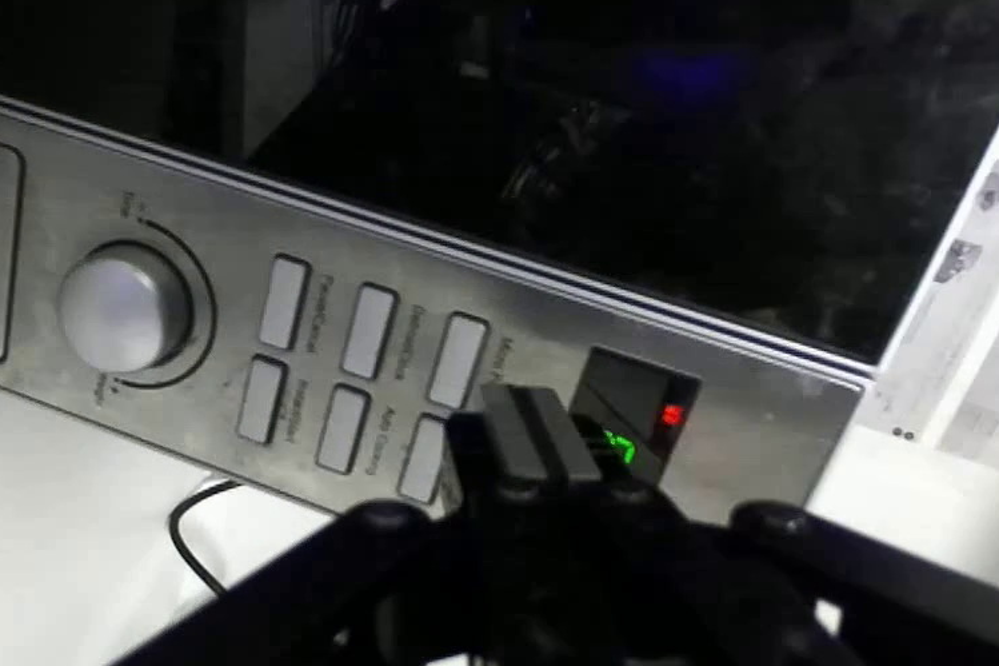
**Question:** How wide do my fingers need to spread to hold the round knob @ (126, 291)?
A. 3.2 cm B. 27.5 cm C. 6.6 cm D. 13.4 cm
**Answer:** A

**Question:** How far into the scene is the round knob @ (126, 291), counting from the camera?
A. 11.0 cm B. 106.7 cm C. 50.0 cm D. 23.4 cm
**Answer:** D

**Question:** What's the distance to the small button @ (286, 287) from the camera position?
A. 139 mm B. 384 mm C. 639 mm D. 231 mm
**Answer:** D

